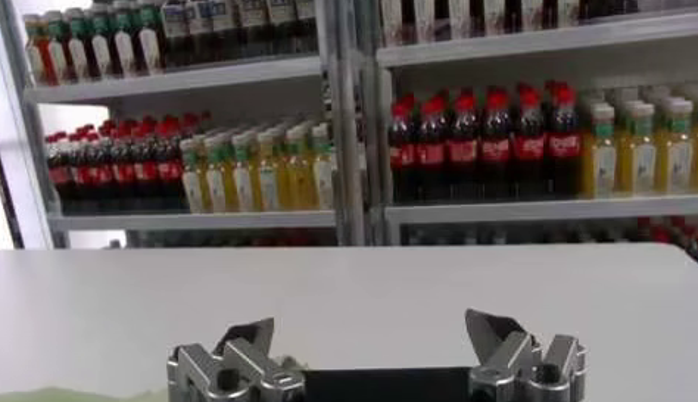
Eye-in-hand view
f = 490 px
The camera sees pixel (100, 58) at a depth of 4.3 ft.
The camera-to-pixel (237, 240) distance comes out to 4.9 ft.
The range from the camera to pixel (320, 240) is 4.5 ft.
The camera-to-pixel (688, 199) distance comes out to 3.1 ft.
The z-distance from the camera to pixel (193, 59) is 4.1 ft.
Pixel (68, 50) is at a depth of 4.3 ft.
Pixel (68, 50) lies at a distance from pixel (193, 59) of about 1.2 ft.
